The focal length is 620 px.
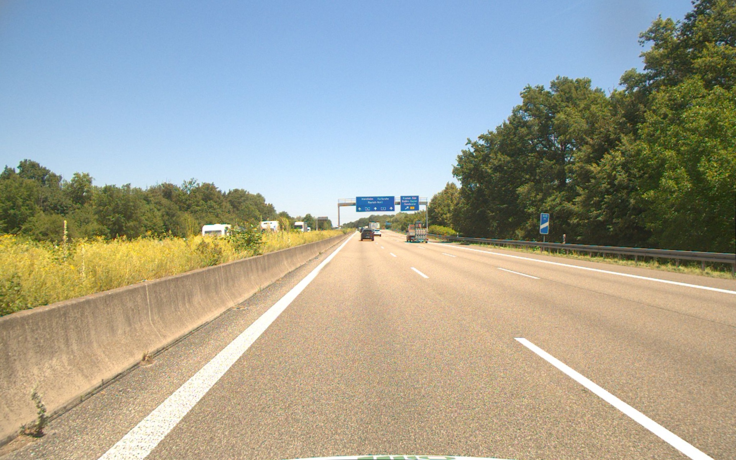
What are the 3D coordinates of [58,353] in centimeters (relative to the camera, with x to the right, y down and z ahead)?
(-275, 106, 539)

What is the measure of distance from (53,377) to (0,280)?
3.60 feet

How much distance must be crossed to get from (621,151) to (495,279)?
120 feet

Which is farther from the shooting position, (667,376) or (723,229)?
(723,229)

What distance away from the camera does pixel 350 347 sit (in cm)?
822

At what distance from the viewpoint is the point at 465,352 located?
26.0 ft

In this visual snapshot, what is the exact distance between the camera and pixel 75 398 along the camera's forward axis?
535cm

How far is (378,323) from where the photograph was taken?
10434mm

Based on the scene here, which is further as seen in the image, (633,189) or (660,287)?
(633,189)

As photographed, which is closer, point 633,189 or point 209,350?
point 209,350

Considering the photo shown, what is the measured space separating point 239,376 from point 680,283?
16323 millimetres

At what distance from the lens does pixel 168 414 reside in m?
5.15

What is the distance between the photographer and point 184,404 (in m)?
5.43

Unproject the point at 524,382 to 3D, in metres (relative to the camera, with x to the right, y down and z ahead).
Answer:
(1.54, 1.53, 6.35)

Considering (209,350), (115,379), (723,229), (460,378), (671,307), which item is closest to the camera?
(115,379)

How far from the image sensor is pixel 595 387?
20.0 ft

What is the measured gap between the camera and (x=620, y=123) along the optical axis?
53765 millimetres

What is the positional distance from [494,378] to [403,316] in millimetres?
4799

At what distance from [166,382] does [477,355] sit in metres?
3.66

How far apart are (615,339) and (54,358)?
7.33 m

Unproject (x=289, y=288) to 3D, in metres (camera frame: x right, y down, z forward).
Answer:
(-2.27, 1.59, 16.56)

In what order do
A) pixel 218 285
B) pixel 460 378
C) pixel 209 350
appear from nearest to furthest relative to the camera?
pixel 460 378, pixel 209 350, pixel 218 285

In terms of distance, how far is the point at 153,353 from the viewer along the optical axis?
24.0 ft
